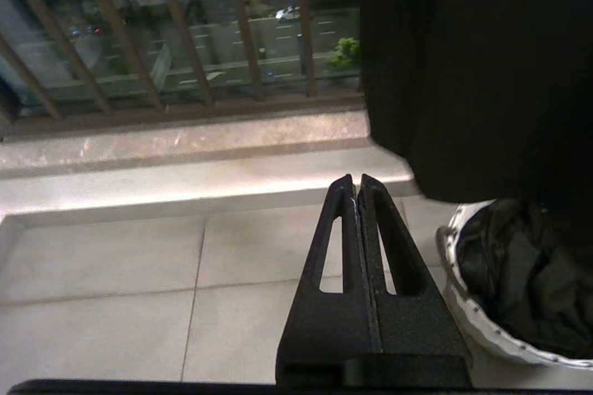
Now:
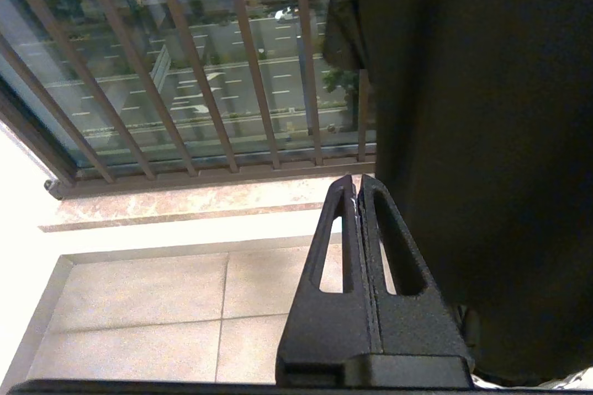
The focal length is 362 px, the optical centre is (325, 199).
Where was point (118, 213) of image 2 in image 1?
[69, 157]
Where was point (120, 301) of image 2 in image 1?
[77, 269]
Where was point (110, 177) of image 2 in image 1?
[59, 114]
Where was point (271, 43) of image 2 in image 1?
out of view
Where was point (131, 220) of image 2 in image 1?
[84, 166]
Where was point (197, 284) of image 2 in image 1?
[169, 249]
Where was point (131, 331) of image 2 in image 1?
[86, 303]
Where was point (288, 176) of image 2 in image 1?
[274, 113]
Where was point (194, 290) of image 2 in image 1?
[165, 256]
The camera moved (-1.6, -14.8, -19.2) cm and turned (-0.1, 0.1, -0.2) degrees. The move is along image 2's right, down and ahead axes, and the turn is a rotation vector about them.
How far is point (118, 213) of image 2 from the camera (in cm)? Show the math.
Same point in image 1: (69, 157)
Lens distortion: small
With the camera's turn undone = (69, 157) rotated by (0.1, -0.1, 0.2) degrees = (68, 155)
Parallax in y = 155 - 213 = -58 px
Pixels from centre = 155 - 199 = -44 px
Depth = (focal length · move down - pixels from centre · move ahead) / parallax = (362 · (-14.8) - (-44) · (-19.2)) / (-58) = (-5357.6 - 844.8) / (-58) = -6202.4 / (-58) = 106.9 cm
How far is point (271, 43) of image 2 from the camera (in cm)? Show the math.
Same point in image 1: out of view, so can't triangulate
Depth ≈ 79.8 cm
